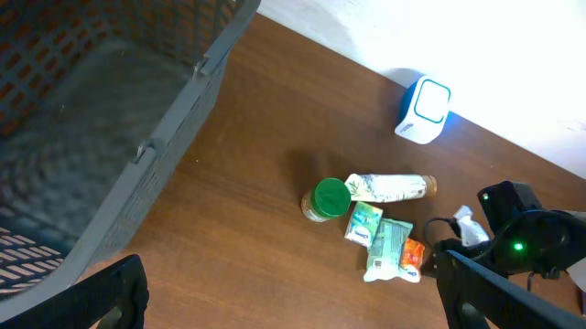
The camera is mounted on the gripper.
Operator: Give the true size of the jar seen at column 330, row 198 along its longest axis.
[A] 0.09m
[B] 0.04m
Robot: [A]
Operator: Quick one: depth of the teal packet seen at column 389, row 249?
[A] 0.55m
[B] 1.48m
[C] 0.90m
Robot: [A]
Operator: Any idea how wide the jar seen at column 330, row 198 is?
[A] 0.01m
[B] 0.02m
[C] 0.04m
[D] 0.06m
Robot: [D]
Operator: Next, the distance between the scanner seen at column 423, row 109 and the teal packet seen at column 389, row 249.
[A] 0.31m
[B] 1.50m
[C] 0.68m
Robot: [A]
